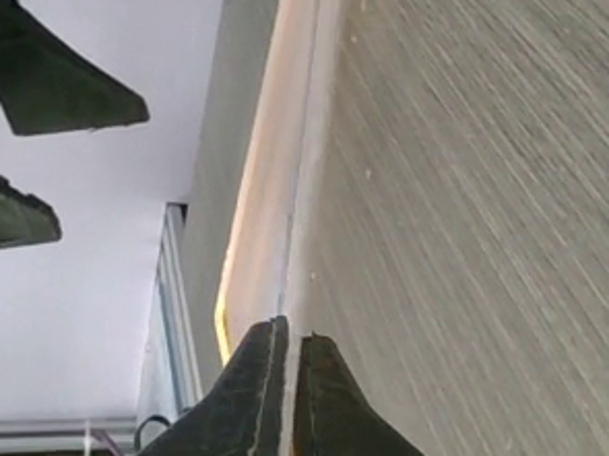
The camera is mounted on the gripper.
> Measure how far the point at (65, 275) and the point at (519, 440) are from each other. (Unit: mm) Roughly is fine. Answer in a sentence.
Between the point at (65, 275) and the point at (519, 440), the distance is 643 mm.
> In three-dimensional space, how far apart are the point at (607, 135) and the point at (587, 331)? (Unit: mm) Roughly is fine. Answer in a sentence.
Between the point at (607, 135) and the point at (587, 331), the distance is 43 mm.
> Depth comparison between the point at (331, 93) and the point at (65, 275): which is farther? Answer in a sentence.
Of the point at (331, 93) and the point at (65, 275), the one with the larger depth is the point at (65, 275).
> Which is nearer to the camera, would you say: the point at (519, 440) or the point at (29, 184)? Answer in a sentence.
Comparing the point at (519, 440) and the point at (29, 184), the smaller distance from the camera belongs to the point at (519, 440).
> depth of the point at (589, 155)
(Unit: mm) Roughly is fine. Answer in a sentence.
The distance between the lens and the point at (589, 155) is 198 mm.
> Depth of the point at (587, 331) from the viewer? (Unit: mm) Roughly is fine. Answer in a sentence.
Along the camera's viewing axis, the point at (587, 331) is 196 mm out.
> How much distance separates the camera from the point at (607, 135)? (Unit: mm) Roughly is fine. Answer in a sentence.
The range from the camera to the point at (607, 135) is 191 mm.
> Work out how far the point at (29, 184) is from the point at (589, 155). (Unit: mm) Roughly is fine. Answer in a sentence.
The actual distance between the point at (29, 184) and the point at (589, 155) is close to 609 mm.
